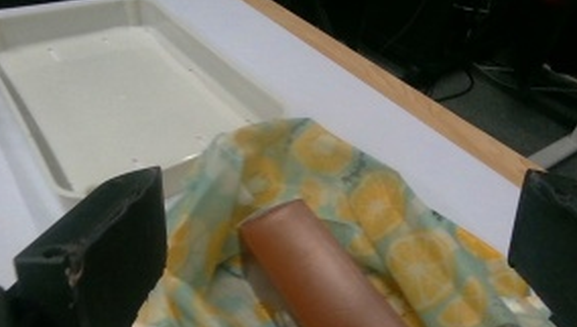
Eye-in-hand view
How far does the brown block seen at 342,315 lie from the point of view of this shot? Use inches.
9.2 in
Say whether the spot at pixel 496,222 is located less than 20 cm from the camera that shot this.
No
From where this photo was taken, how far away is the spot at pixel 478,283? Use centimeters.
23.4 cm
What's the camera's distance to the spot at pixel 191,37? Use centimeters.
50.2 cm
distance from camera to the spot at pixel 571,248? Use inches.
2.9 in
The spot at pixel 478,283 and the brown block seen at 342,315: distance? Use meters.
0.075 m
